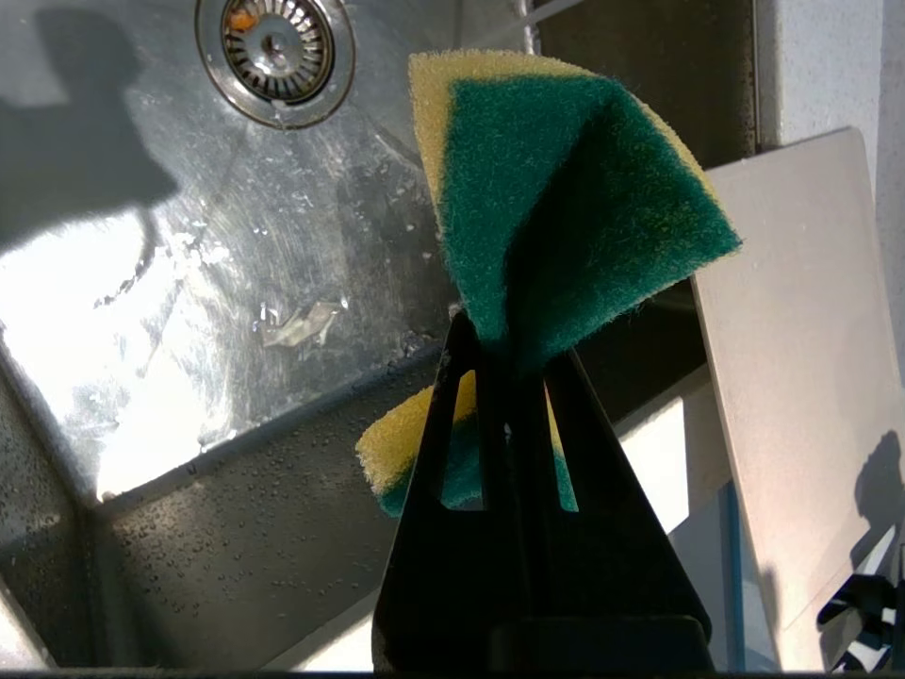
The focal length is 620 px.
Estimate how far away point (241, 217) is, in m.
0.441
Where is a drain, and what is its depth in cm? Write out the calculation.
Pixel: (279, 50)
Endpoints: (205, 64), (353, 64)
Span in pixels = 353 - 205 = 148 px
Real span ≈ 10.9 cm
Distance = focal length * real span / span in pixels = 620 * 10.9 / 148 = 45.7 cm
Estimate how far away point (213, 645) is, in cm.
30.0
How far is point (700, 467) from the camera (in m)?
0.439
